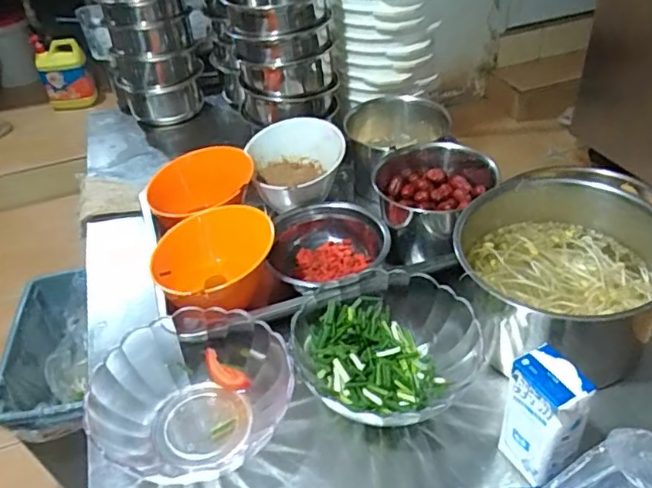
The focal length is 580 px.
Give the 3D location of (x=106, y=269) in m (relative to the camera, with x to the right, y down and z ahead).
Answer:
(-0.370, 0.042, 0.983)

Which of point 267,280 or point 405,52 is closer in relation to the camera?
point 267,280

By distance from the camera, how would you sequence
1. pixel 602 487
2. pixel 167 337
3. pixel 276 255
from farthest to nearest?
pixel 276 255, pixel 167 337, pixel 602 487

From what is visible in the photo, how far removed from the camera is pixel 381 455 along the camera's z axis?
0.58m

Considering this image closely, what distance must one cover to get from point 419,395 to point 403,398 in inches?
0.68

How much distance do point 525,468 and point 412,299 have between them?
0.22 metres

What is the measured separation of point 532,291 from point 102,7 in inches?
93.77

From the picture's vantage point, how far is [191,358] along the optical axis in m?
0.71

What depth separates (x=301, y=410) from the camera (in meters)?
0.62

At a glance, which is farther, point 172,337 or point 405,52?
point 405,52

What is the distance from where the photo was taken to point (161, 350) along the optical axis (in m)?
0.64

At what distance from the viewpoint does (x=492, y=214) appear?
704 millimetres

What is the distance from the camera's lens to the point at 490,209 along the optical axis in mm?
701

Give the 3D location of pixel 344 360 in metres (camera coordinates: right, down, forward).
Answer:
(0.021, 0.127, 0.631)

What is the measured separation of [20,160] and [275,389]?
244.3cm

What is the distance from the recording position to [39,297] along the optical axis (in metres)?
1.32

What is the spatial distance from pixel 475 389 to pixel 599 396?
128mm

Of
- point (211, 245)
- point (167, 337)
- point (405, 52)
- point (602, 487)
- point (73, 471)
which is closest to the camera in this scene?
point (602, 487)

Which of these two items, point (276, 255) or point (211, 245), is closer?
point (211, 245)

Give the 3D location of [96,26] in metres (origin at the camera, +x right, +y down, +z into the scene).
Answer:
(-0.968, -0.919, 2.457)

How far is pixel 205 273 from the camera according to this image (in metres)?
0.75

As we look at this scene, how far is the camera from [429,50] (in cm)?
97.5

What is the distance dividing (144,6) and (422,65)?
1.86 meters
